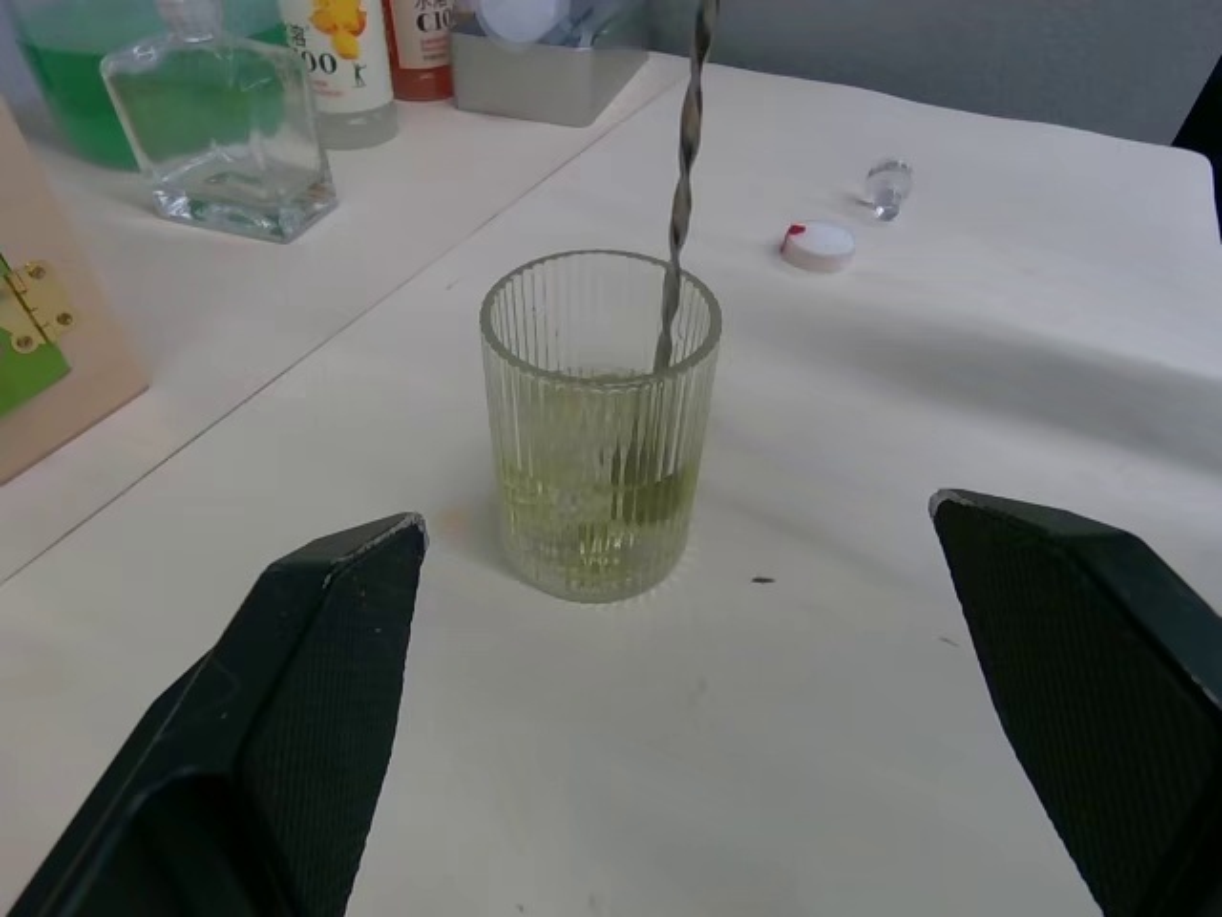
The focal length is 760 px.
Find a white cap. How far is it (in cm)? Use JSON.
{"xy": [812, 247], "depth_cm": 40.7}
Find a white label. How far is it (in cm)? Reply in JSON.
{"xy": [337, 37], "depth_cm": 45.3}
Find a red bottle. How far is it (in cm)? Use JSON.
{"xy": [413, 37], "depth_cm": 53.0}
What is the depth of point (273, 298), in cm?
37.8
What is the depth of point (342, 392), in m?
0.33
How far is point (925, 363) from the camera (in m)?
0.35
